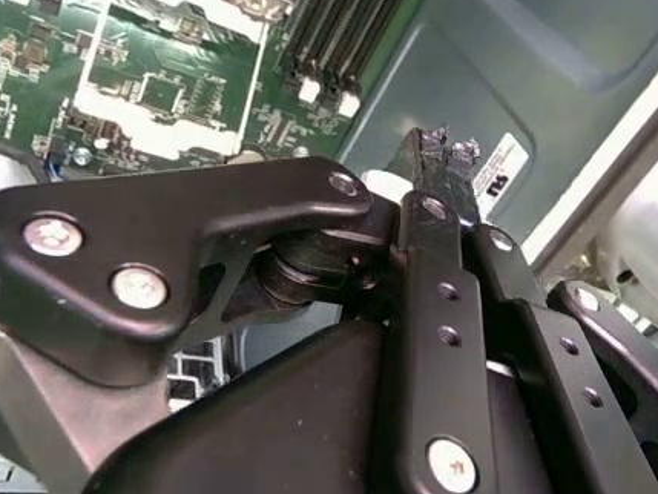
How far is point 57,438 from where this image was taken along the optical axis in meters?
0.069

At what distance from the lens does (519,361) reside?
97 millimetres

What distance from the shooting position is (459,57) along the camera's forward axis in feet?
0.753

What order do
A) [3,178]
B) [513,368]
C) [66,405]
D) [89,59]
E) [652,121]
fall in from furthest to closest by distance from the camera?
1. [3,178]
2. [89,59]
3. [652,121]
4. [513,368]
5. [66,405]

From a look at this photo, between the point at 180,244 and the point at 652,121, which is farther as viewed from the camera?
the point at 652,121

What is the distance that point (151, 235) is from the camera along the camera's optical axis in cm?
8.2

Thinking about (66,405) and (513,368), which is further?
(513,368)

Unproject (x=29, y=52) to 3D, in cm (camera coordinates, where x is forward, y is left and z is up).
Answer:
(24.9, 12.0, 7.8)

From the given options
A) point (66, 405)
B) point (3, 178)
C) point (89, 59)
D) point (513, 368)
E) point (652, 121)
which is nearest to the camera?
point (66, 405)

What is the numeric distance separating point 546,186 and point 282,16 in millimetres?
144

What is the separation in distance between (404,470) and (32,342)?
0.044 metres

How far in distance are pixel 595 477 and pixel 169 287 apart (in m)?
0.056

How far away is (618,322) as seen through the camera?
0.379 feet

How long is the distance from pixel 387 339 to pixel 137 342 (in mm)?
35

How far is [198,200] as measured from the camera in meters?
0.093

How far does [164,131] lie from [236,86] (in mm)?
57

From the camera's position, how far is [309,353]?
0.270 ft

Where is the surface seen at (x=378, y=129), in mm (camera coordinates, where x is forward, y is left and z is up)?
(280, -23, 55)

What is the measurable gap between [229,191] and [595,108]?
11.3cm

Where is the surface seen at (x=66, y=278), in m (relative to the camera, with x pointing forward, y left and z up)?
(0.071, 0.029, -0.003)

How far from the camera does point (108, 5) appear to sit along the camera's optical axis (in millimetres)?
242

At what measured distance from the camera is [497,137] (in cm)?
19.9

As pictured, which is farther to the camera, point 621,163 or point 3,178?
point 3,178
